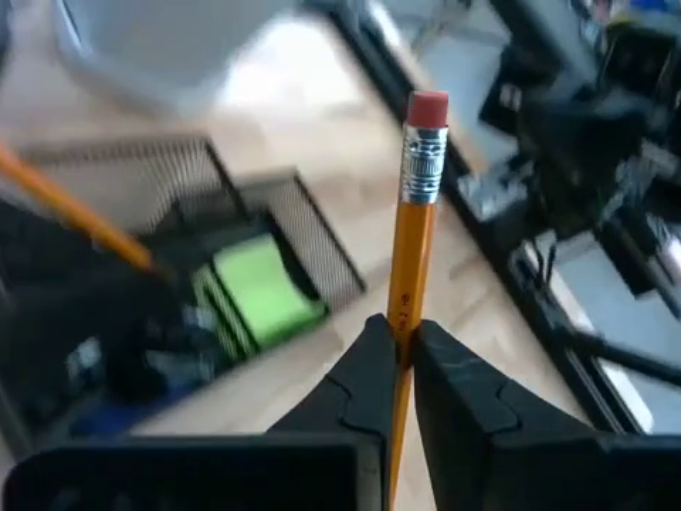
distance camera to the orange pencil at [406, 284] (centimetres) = 9.0
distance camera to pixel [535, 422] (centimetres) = 5.9
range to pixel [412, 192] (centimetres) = 8.2
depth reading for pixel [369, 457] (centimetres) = 3.5
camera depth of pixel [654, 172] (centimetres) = 26.6
